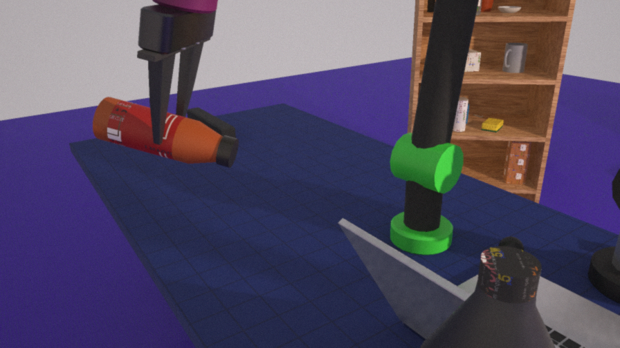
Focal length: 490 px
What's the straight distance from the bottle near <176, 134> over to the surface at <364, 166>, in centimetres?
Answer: ~79 centimetres
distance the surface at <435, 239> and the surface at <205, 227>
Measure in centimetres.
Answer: ~43 centimetres
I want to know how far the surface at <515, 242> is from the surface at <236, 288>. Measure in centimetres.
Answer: ~46 centimetres
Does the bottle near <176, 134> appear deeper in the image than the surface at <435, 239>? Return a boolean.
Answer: false
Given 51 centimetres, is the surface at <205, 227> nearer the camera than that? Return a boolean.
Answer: false
